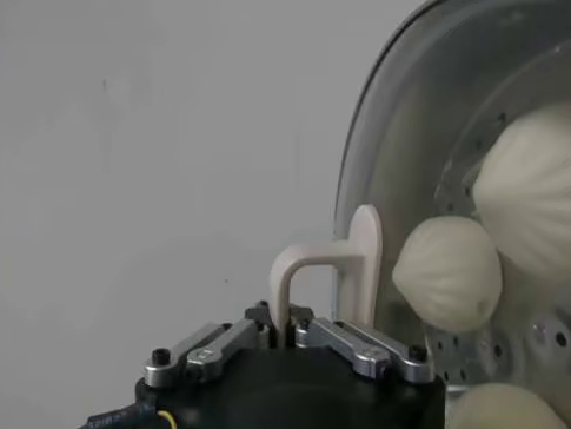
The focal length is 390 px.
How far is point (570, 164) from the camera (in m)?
0.143
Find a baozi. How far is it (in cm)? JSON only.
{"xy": [553, 190], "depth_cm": 14.7}
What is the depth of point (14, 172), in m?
0.445
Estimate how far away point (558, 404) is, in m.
0.190
